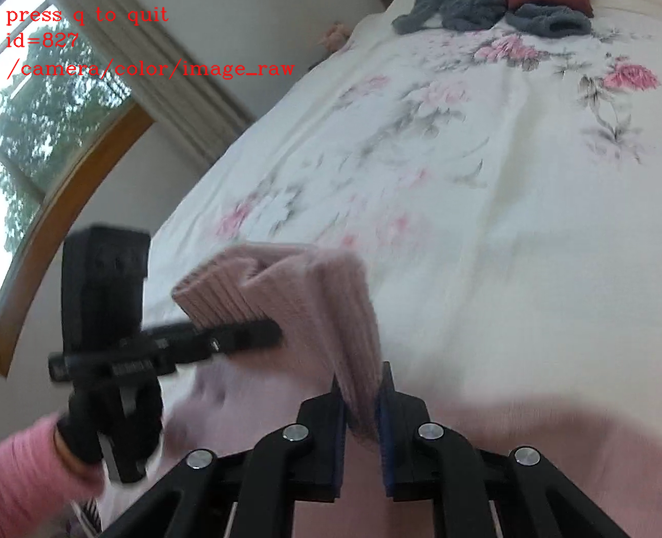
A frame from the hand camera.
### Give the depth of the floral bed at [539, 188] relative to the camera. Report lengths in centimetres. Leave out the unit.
23.8

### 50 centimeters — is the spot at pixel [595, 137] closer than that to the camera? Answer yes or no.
yes

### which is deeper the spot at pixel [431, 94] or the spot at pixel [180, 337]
spot at pixel [431, 94]

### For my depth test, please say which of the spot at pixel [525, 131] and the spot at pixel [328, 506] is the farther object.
spot at pixel [525, 131]

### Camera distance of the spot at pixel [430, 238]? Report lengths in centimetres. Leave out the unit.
28.4

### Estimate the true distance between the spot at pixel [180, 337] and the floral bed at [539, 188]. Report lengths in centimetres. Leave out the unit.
31.0

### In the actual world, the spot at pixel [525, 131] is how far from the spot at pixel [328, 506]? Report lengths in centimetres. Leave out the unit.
41.8

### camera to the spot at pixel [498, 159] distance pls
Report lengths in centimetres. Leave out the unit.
29.0

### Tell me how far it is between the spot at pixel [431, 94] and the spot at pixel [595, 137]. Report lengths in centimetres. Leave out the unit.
28.9

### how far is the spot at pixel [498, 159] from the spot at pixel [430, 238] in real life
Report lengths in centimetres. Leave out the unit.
12.6

